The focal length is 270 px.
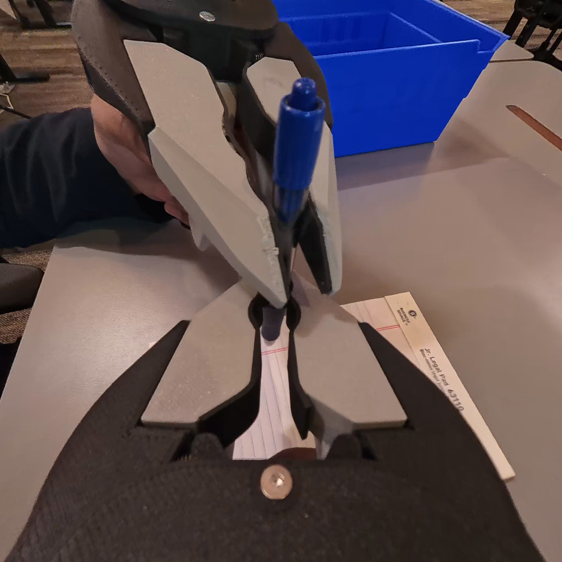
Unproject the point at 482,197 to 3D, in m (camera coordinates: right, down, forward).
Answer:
(0.215, -0.088, 0.302)

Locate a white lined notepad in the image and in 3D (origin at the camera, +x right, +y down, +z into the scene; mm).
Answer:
(403, 326), at (93, 36, 208)

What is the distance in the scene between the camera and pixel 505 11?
338.4 cm

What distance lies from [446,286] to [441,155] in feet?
0.669

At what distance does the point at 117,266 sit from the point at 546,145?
0.527 meters

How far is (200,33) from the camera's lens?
0.110 m

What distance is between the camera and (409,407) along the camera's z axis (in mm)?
66

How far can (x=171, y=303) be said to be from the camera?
0.696 ft

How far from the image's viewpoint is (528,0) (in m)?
2.084

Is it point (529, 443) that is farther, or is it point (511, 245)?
point (511, 245)

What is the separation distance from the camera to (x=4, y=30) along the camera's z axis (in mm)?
2784

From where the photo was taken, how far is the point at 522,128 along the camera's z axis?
0.391 metres

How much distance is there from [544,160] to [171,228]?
0.445m

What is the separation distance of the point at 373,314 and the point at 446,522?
0.578 ft

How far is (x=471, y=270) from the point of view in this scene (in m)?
0.243

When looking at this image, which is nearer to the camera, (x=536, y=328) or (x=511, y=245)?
(x=536, y=328)

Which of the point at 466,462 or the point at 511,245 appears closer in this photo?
the point at 466,462

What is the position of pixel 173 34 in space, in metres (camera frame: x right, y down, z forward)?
(-0.040, -0.090, 0.105)
